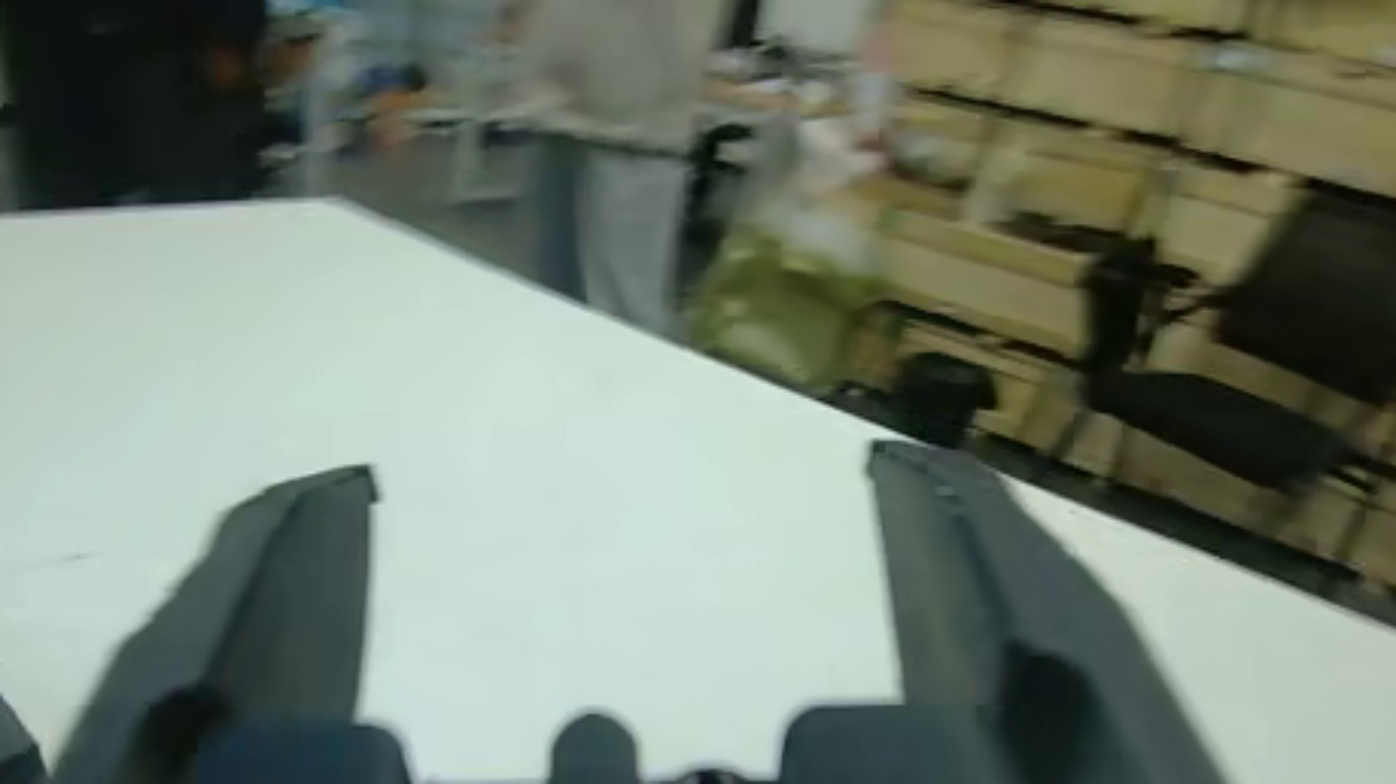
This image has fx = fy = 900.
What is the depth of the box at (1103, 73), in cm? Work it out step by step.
Actual span ≈ 43.0 cm
Edge pixels: (1020, 52), (1186, 94)
Span in pixels = sqrt((1186 - 1020)^2 + (94 - 52)^2) = 171 px
Distance from the camera = focal length * actual span / span in pixels = 900 * 43.0 / 171 = 226.3 cm
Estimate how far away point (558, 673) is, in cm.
34.5
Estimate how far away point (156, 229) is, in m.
0.705
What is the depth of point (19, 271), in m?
0.568
